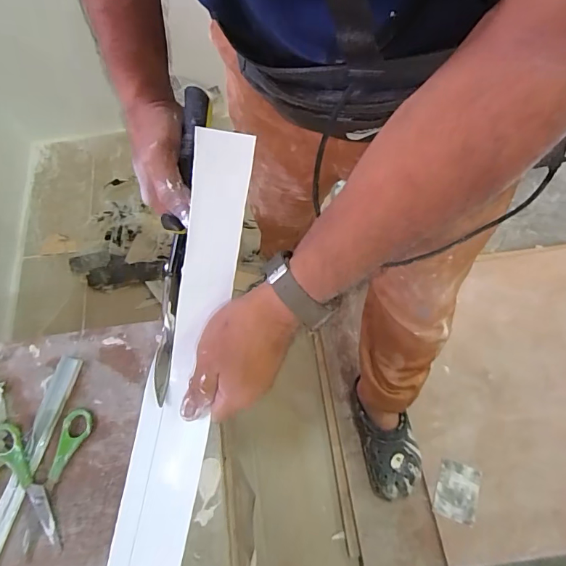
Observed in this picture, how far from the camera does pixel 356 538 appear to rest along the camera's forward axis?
86.6 cm

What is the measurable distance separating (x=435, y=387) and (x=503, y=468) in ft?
0.632

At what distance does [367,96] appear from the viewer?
368 millimetres

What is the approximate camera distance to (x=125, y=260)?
113.0 centimetres

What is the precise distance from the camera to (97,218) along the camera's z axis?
118.9cm

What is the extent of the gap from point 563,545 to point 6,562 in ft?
3.059

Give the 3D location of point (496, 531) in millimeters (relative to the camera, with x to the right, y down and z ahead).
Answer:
(401, 466, 858)

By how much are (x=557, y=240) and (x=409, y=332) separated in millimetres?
734

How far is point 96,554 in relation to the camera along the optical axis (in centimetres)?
38.4

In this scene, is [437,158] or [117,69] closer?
[437,158]

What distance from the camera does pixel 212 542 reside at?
1.261ft

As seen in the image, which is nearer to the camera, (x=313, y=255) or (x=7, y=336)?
(x=313, y=255)

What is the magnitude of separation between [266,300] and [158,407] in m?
0.132

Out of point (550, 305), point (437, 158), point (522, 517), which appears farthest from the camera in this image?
point (550, 305)

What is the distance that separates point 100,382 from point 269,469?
583 millimetres

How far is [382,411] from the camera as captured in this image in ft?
2.845

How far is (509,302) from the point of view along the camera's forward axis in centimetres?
106.8

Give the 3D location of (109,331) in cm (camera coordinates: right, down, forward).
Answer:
(-18.7, 5.2, 46.5)

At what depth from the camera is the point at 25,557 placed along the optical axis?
0.376 metres

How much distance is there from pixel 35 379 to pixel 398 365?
0.563 m

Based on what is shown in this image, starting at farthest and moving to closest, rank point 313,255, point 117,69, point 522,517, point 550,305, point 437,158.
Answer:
point 550,305 → point 522,517 → point 117,69 → point 313,255 → point 437,158

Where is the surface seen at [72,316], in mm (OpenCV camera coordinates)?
(-543, 84, 1102)

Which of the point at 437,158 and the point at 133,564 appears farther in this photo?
the point at 133,564
